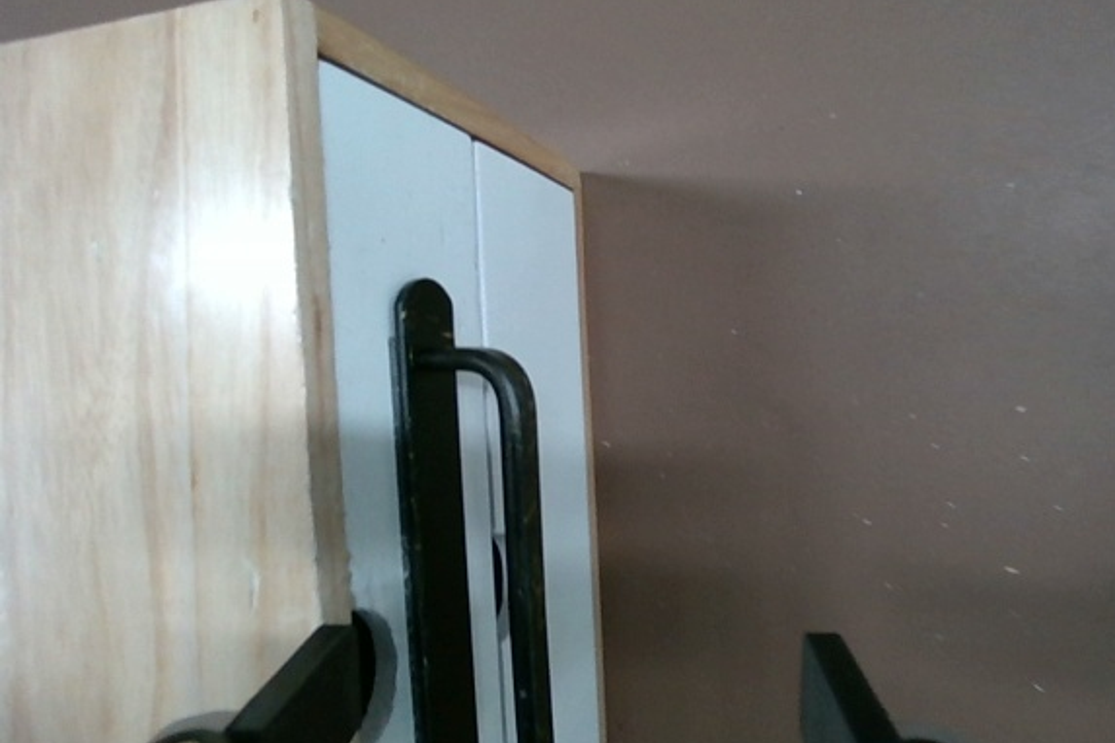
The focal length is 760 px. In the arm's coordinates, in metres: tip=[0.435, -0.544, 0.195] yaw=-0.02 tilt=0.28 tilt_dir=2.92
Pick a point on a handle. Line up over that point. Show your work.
Handle: pixel (431, 463)
Where the gripper would land: (726, 504)
Offset right in the image ≈ -0.057 m
Offset up in the image ≈ 0.040 m
Image right, in the arm's axes = (cos(yaw), sin(yaw)) = (cos(-0.02), sin(-0.02)) = (1.000, -0.020)
Image up, in the arm's axes = (-sin(yaw), cos(yaw)) = (0.020, 1.000)
Move = offset right · image right + offset up · image up = -0.057 · (1.000, -0.020) + 0.040 · (0.020, 1.000) = (-0.056, 0.041) m
New position = tip + move = (0.435, -0.544) + (-0.056, 0.041) = (0.379, -0.503) m
Distance to move = √((-0.056)² + 0.041²) = 0.069 m
Lined up before moving (within 0.02 m)? 0.069 ≥ 0.02, so no
